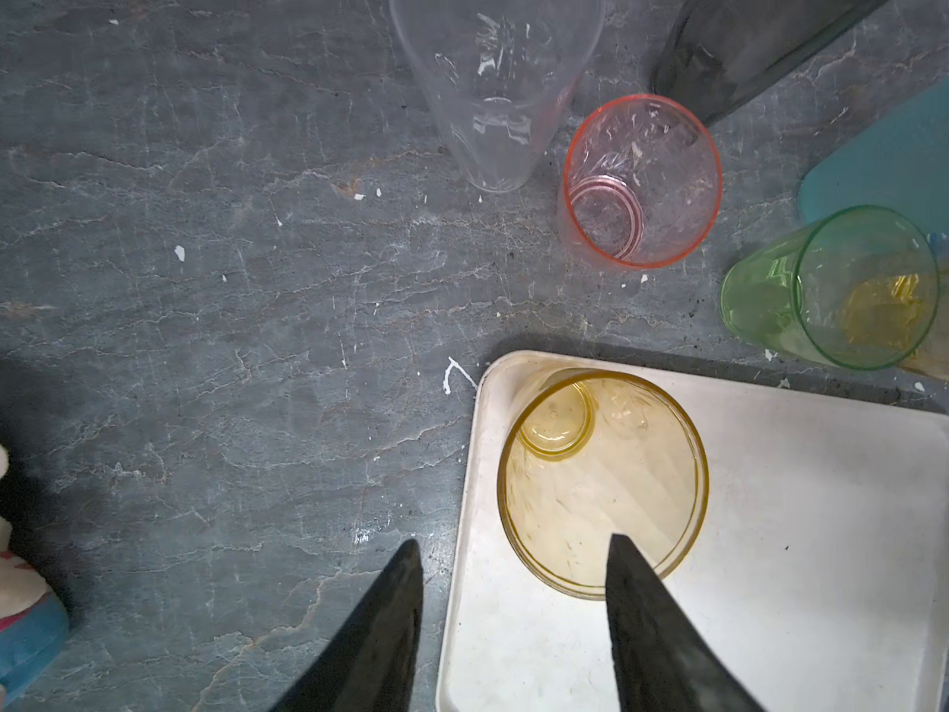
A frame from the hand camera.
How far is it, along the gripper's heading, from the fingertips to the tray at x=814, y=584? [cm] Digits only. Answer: 13.2
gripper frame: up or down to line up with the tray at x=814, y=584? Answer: down
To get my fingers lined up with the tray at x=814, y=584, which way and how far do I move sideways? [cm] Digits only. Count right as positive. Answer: 23.1
